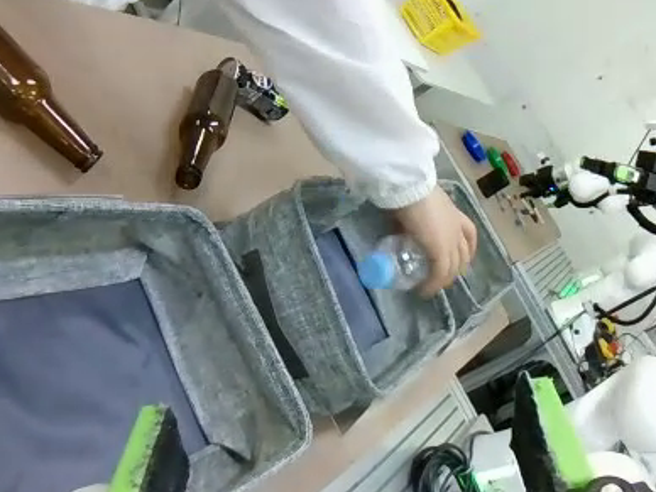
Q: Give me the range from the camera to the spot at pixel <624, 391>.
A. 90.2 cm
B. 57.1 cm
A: A. 90.2 cm
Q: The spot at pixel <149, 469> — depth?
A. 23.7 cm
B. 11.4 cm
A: B. 11.4 cm
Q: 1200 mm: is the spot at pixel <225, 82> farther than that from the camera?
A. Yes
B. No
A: B. No
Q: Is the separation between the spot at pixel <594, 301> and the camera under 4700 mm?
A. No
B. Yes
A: B. Yes
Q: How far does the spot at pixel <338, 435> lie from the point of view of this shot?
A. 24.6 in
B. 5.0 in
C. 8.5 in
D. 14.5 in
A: A. 24.6 in
